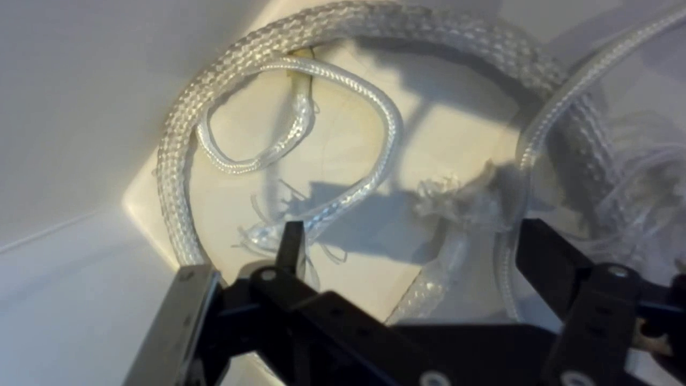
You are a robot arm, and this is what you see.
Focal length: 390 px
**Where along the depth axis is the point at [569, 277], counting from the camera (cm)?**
That's 12.1 centimetres.

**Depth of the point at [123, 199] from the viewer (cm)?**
It's 24.0 centimetres away.

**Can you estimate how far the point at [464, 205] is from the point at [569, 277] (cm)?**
About 5.8 centimetres.

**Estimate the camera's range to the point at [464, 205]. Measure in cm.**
The depth is 17.3 centimetres.

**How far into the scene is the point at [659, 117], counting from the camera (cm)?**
Estimated at 14.7 centimetres.

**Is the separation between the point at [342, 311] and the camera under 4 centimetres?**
No.

